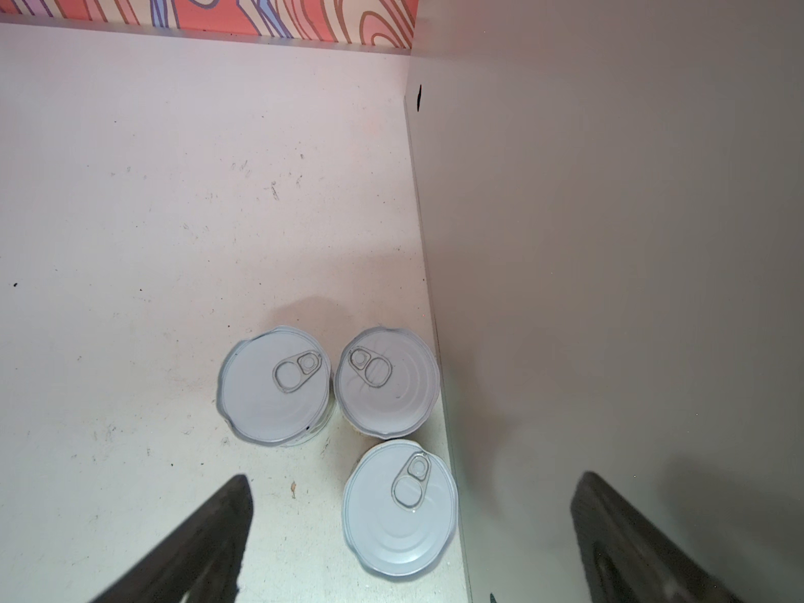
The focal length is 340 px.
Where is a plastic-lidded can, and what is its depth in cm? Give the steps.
Location: (399, 492)
Opposite edges: (348, 478), (449, 543)
Apparent span = sqrt((449 - 348)^2 + (543 - 478)^2) = 120 px
Real span: about 7.3 cm
Depth = focal length * real span / apparent span = 340 * 7.3 / 120 = 20.7 cm
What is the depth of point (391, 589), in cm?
25.1
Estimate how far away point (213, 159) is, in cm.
35.5
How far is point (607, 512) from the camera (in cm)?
7.8
